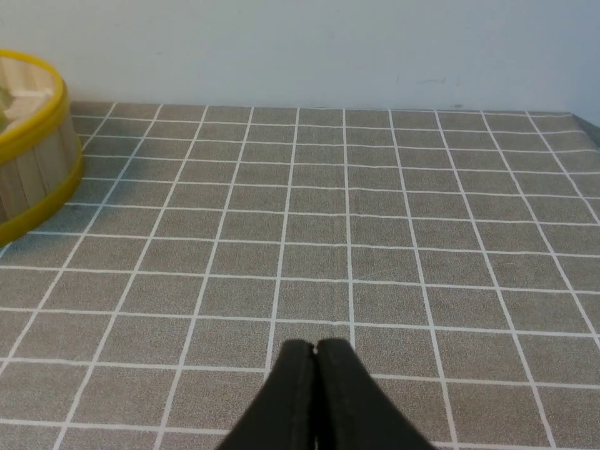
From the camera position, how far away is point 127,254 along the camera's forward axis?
0.398 metres

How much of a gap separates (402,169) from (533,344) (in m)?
0.216

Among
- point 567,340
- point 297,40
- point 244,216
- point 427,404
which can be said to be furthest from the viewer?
point 297,40

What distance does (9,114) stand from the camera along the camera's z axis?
1.598ft

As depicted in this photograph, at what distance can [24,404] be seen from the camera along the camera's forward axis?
292 millimetres

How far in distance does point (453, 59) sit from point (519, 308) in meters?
0.310

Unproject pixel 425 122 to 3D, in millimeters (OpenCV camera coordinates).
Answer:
(128, -105, 583)

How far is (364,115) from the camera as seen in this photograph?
597 mm

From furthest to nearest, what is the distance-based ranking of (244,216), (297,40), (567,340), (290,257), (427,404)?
(297,40) > (244,216) > (290,257) > (567,340) > (427,404)

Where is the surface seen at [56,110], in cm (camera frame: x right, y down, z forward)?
(-18.2, -8.5, 42.6)

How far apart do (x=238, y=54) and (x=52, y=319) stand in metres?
0.341

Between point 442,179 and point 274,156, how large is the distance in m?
0.152

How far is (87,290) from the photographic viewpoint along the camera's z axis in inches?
14.42

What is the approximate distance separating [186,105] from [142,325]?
33.2cm

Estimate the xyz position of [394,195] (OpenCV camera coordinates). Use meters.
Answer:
(0.077, -0.024, 0.467)

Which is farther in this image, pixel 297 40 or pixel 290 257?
pixel 297 40

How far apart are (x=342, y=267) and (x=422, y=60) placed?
0.288 meters

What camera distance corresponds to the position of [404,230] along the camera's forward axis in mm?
427

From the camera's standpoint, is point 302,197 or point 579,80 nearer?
point 302,197

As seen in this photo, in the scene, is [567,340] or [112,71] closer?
[567,340]

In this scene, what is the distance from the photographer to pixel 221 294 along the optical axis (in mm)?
364

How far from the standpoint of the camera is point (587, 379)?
0.310 meters

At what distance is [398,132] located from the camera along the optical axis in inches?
22.28
